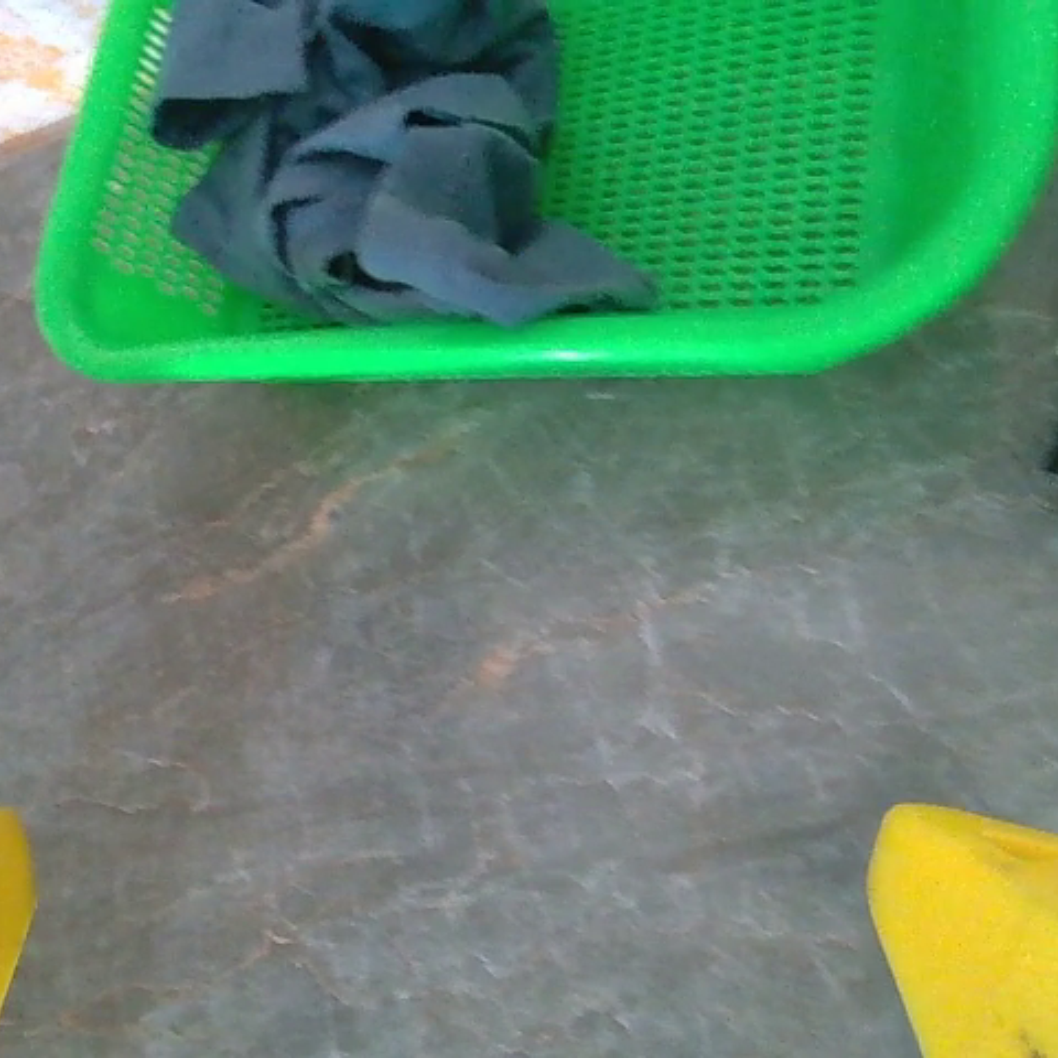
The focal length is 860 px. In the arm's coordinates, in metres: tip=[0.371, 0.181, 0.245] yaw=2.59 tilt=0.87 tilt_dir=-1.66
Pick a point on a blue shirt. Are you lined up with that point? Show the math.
Blue shirt: pixel (391, 177)
Spot straight below the gripper: (769, 808)
Gap right in the picture ≈ -0.074 m
Gap up in the picture ≈ 0.191 m
Picture right, in the arm's axes = (cos(yaw), sin(yaw)) = (cos(2.59), sin(2.59)) = (-0.852, 0.524)
Picture up, in the arm's axes = (-sin(yaw), cos(yaw)) = (-0.524, -0.852)
Move = gap right × picture right + gap up × picture up = -0.074 × (-0.852, 0.524) + 0.191 × (-0.524, -0.852) = (-0.037, -0.202) m
New position = tip + move = (0.371, 0.181) + (-0.037, -0.202) = (0.334, -0.021) m
Distance to move = √((-0.037)² + (-0.202)²) = 0.205 m
Lined up (within 0.02 m)? 0.205 ≥ 0.02, so no
